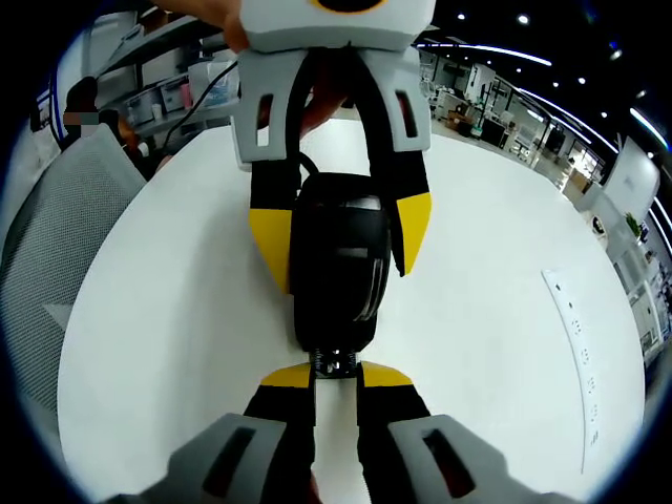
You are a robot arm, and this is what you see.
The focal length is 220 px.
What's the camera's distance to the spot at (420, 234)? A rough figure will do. 4 inches
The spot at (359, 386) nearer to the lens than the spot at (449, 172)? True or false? true
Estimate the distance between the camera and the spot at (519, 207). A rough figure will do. 11 inches
